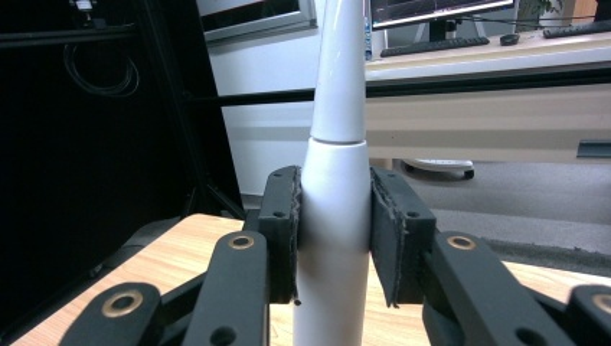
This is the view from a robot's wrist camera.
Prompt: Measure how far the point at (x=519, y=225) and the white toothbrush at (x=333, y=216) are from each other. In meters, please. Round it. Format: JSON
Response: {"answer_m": 1.5}

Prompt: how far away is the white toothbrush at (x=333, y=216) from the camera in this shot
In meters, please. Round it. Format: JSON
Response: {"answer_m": 0.1}

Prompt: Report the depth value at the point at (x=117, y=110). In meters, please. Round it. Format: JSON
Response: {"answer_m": 1.3}

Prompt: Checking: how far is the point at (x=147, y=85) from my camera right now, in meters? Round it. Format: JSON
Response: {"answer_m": 1.4}

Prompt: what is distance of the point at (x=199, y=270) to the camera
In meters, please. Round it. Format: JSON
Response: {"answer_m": 0.5}

